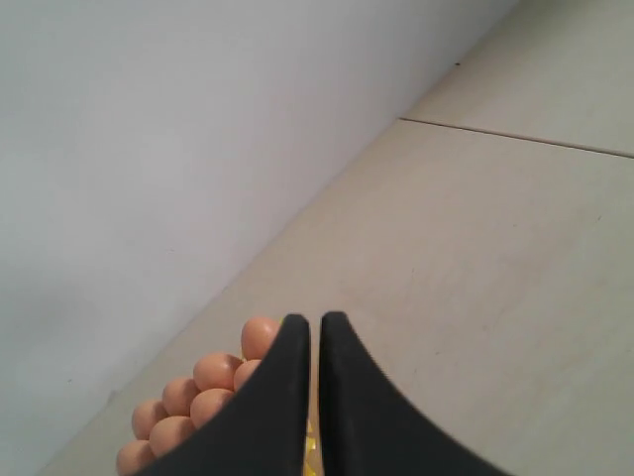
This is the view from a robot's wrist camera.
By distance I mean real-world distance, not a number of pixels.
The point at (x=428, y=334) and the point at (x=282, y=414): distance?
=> 14.6 inches.
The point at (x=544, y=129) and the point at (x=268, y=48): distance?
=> 14.1 inches.
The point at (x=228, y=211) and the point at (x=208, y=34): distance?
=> 9.3 inches.
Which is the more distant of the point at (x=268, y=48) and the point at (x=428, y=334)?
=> The point at (x=268, y=48).
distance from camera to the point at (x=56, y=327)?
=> 25.4 inches.
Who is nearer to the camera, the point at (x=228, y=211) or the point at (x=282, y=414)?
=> The point at (x=282, y=414).
